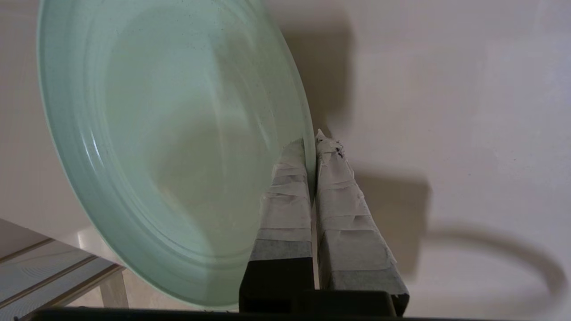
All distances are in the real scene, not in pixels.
- the point at [14, 218] distance from the point at [43, 135]: 5 inches
- Euclidean distance the point at [31, 280] to the point at [26, 163]: 61 inches
- distance between the point at [6, 30] and the point at [24, 128]: 3 inches
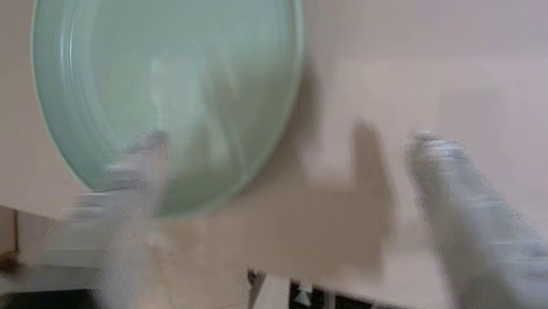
- the point at [111, 64] distance from the point at [442, 126]: 8 inches
- Euclidean distance the point at [182, 134] to the point at [495, 0]: 7 inches
- distance between the point at [428, 25] and the point at [0, 24]: 12 inches
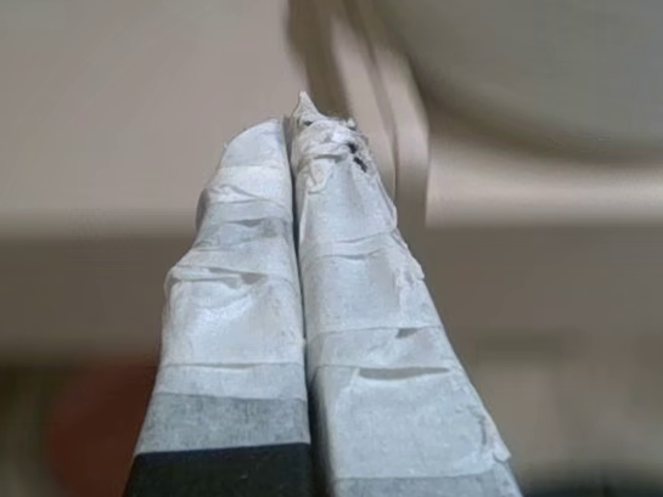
- the point at [134, 173] distance from the point at [3, 100]: 4 inches
- Euclidean distance the point at [129, 34] to the point at [228, 77]: 3 inches
- distance between the point at [528, 397] and the point at [39, 493]: 16 inches
